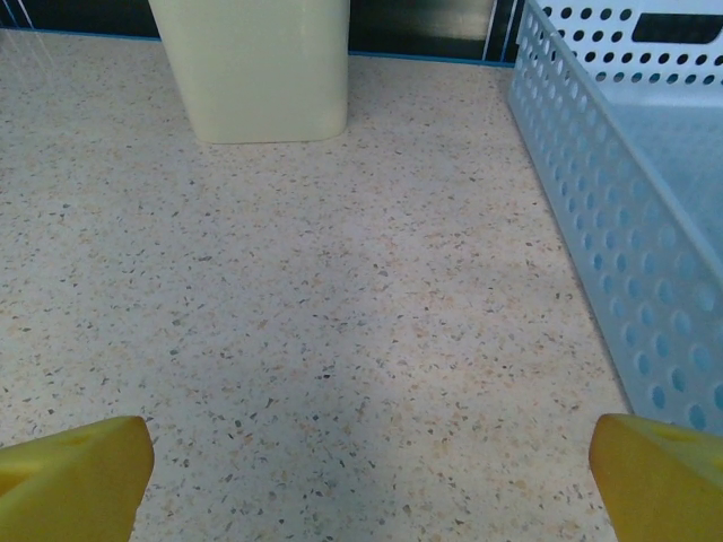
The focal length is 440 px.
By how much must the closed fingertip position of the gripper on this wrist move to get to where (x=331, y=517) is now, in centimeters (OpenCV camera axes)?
(-1.3, 5.6, 7.2)

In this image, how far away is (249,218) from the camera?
0.273 meters

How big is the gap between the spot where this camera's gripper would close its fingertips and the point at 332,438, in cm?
9.9

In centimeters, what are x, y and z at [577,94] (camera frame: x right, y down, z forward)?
(11.6, -9.8, 23.7)

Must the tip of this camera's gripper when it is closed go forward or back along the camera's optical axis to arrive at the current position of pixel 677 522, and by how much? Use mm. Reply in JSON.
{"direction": "back", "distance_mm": 24}

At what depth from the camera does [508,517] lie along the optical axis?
0.544 feet

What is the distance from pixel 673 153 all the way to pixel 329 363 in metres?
0.305

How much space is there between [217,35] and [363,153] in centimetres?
11.9

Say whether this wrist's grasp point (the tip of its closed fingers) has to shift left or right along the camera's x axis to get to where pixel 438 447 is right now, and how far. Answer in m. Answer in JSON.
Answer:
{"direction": "right", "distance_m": 0.030}

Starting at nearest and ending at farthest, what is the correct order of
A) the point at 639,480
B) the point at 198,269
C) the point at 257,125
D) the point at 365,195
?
the point at 639,480
the point at 198,269
the point at 365,195
the point at 257,125

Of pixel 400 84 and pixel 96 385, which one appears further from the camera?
pixel 400 84

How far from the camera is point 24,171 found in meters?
0.301

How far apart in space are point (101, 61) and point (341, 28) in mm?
276

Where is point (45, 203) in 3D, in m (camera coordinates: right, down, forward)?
(-0.203, -0.046, 0.279)

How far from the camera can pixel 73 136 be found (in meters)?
0.331

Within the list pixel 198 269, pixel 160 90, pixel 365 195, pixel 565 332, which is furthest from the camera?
pixel 160 90

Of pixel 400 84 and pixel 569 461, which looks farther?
pixel 400 84

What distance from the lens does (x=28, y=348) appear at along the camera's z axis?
21.0 cm

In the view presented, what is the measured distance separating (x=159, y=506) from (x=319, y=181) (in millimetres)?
207

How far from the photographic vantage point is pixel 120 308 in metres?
0.226

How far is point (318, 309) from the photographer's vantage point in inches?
8.97

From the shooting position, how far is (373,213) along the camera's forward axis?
0.277 meters

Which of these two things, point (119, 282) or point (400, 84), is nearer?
point (119, 282)

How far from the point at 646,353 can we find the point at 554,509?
73 mm

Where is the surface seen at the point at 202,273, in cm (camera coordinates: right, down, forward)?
(-8.8, -0.1, 24.3)

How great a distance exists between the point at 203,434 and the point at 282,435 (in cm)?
3.3

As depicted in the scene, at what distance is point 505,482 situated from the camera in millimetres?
174
